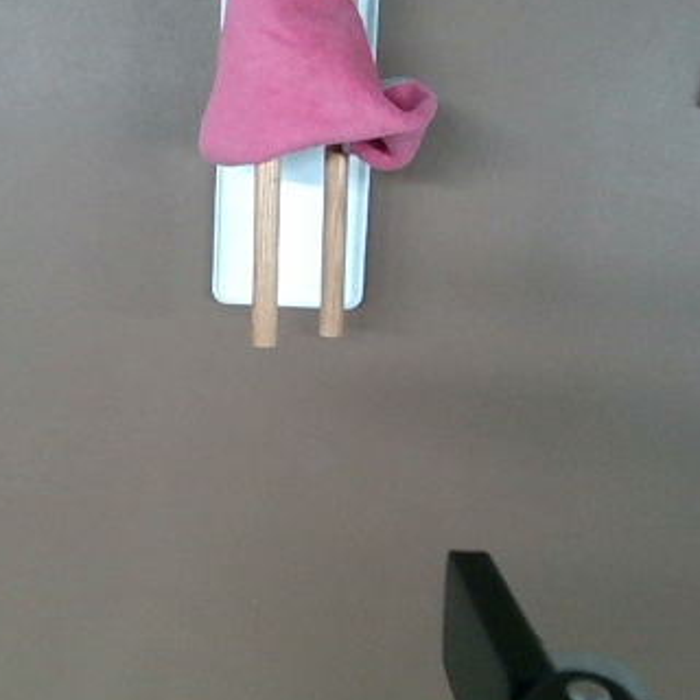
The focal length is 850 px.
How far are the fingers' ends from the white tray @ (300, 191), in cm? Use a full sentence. Measured at the fingertips, my distance to the white tray @ (300, 191) is 44 cm.
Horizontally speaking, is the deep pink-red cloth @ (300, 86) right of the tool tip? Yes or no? yes
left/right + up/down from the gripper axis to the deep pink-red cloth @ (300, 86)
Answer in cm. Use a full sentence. The in-plane displacement from the gripper axis to the deep pink-red cloth @ (300, 86) amounts to 3 cm right and 14 cm up.
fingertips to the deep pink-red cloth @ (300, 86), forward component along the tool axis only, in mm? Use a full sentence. The forward offset of the deep pink-red cloth @ (300, 86) from the gripper's fingertips along the approach axis is 286 mm.
